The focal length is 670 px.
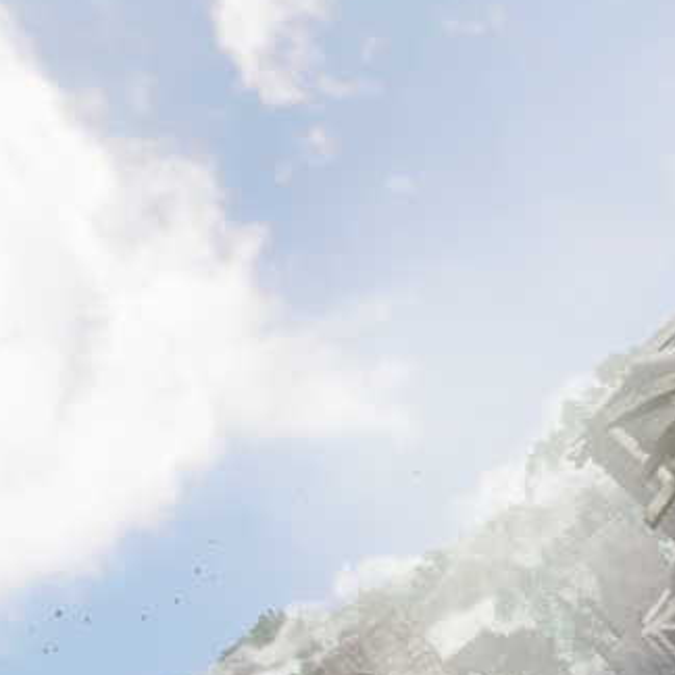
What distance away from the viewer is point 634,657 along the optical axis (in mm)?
44950

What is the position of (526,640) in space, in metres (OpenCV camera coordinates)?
(13.64, 22.47, 47.69)

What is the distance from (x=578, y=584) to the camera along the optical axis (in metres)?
51.9

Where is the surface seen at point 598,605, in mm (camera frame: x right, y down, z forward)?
(18850, 19817, 48104)

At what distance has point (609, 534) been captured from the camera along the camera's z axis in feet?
162

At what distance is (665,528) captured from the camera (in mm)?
26187

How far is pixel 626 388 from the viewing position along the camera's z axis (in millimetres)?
23905

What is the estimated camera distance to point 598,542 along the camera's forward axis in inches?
1941

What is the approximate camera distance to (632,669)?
44.6 m

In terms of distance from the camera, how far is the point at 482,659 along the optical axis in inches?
1878

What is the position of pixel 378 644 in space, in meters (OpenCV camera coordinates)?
(1.70, 13.47, 27.77)

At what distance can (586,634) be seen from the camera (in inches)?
1828
